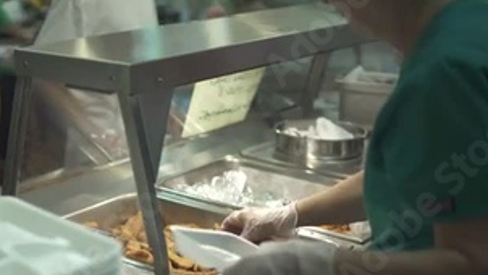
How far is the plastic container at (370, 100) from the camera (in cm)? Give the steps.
Endpoints: (361, 65), (361, 125)
Physical size ~ 15.5 cm
Apparent size = 125 - 65 = 60 px
Focal length ~ 820 px
Distance from the camera = focal length * physical size / apparent size = 820 * 15.5 / 60 = 211.8 cm
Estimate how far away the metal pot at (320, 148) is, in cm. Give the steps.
Endpoints: (275, 139), (365, 139)
Physical size ~ 20.6 cm
Apparent size = 365 - 275 = 90 px
Distance from the camera = focal length * physical size / apparent size = 820 * 20.6 / 90 = 187.7 cm
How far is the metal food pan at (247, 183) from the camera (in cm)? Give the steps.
Endpoints: (157, 185), (338, 178)
Physical size ~ 39.4 cm
Apparent size = sqrt((338 - 157)**2 + (185 - 178)**2) = 181 px
Distance from the camera = focal length * physical size / apparent size = 820 * 39.4 / 181 = 178.5 cm
